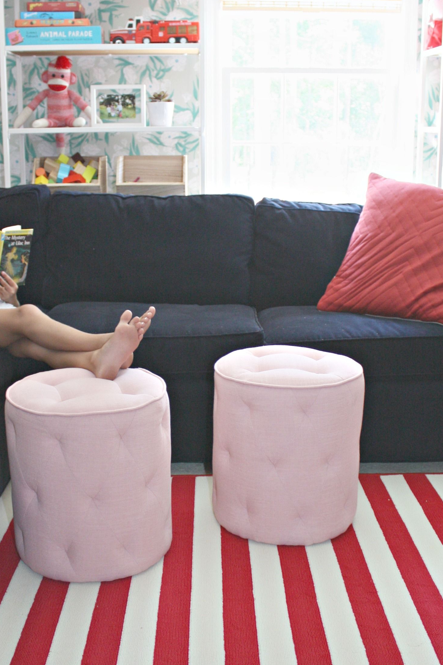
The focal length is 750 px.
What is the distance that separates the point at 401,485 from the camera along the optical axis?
2137mm

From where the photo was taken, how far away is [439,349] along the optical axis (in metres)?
2.16

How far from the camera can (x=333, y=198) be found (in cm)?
429

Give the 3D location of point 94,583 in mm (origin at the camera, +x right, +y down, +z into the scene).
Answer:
(-278, 548, 1631)

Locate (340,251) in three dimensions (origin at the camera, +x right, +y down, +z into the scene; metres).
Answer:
(0.42, -0.28, 2.63)

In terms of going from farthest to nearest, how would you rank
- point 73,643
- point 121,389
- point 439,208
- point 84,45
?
point 84,45 → point 439,208 → point 121,389 → point 73,643

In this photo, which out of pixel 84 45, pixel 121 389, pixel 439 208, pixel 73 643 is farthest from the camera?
pixel 84 45

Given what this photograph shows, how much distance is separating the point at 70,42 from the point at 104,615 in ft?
9.56

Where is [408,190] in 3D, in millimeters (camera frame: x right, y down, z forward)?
(608, -462, 2441)

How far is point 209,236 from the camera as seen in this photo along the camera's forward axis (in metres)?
2.64

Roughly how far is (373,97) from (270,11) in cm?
75

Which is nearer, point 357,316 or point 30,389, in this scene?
point 30,389

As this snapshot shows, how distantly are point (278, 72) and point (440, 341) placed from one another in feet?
8.20

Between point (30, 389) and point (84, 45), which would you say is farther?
point (84, 45)

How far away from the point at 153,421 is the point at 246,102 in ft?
9.81

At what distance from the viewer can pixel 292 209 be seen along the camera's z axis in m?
2.69

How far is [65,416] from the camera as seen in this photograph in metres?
1.54

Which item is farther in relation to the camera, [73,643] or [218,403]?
[218,403]

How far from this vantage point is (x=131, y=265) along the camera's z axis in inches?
103

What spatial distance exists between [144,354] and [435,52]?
261 centimetres

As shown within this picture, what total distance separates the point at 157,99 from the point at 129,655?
120 inches

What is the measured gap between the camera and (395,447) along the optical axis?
86.5 inches

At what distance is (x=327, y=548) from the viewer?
5.86ft
